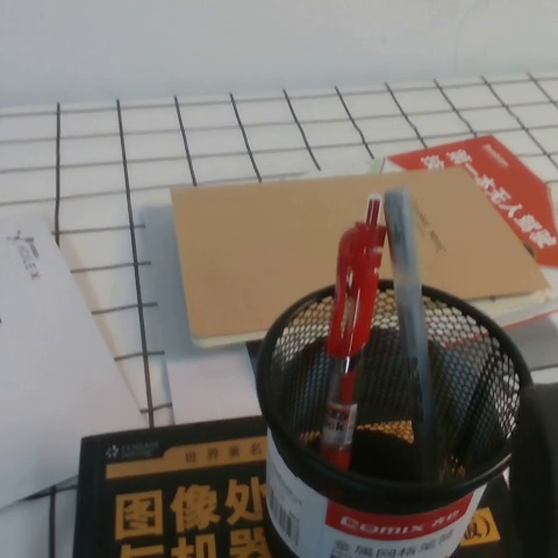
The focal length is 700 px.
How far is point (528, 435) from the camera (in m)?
0.107
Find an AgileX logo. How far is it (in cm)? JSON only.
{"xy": [26, 243], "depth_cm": 45.1}
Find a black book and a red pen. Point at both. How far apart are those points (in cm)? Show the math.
Black book: at (170, 491), depth ≈ 30.1 cm
Red pen: at (360, 243), depth ≈ 24.3 cm
Offset across the image ≈ 12.8 cm
Depth offset = 30.1 − 24.3 = 5.8 cm
Straight-line distance = √(offset across the image² + depth offset²) = √(12.8² + 5.8²) = 14.1 cm
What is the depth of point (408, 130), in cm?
59.9
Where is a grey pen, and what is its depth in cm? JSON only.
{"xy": [398, 200], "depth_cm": 24.0}
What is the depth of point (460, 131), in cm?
60.2
